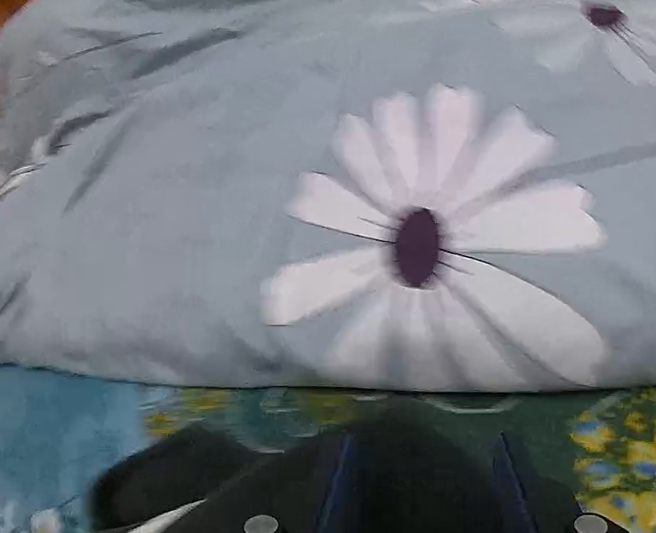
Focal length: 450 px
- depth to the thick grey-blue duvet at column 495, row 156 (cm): 23.6
